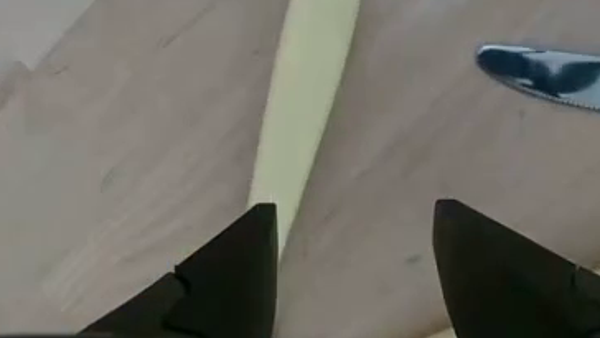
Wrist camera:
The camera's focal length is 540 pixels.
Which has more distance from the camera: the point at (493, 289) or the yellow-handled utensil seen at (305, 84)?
the yellow-handled utensil seen at (305, 84)
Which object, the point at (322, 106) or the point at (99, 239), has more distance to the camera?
the point at (99, 239)
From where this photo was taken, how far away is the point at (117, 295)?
~17.2cm
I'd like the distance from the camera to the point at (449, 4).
~14.3cm
